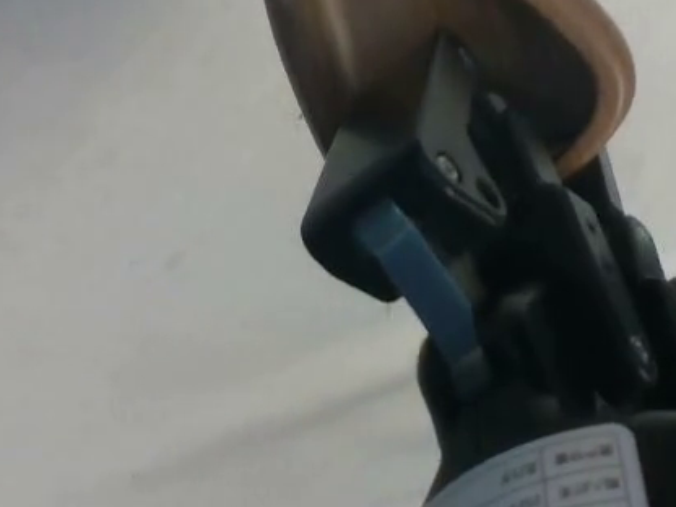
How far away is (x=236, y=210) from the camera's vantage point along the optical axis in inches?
16.96

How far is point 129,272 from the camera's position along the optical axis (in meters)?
0.43

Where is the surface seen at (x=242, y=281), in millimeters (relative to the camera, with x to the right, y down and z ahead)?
(-44, 13, 465)

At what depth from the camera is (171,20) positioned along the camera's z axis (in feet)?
1.16

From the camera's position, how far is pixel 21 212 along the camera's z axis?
1.269ft

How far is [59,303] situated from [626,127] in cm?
28.5

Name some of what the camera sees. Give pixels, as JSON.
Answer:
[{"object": "cup", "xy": [372, 5]}]

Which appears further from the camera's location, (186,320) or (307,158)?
(186,320)

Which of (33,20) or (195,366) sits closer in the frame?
(33,20)

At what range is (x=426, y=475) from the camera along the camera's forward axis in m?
0.70

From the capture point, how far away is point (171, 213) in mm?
418

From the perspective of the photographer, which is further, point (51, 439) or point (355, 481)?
point (355, 481)

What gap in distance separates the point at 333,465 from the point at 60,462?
0.609ft

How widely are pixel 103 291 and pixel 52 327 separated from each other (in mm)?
27

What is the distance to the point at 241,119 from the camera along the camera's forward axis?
396 mm

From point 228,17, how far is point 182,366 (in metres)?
0.20

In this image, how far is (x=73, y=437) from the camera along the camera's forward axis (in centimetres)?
50.0

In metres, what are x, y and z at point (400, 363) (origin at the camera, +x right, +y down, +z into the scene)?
(0.036, 0.064, 0.574)
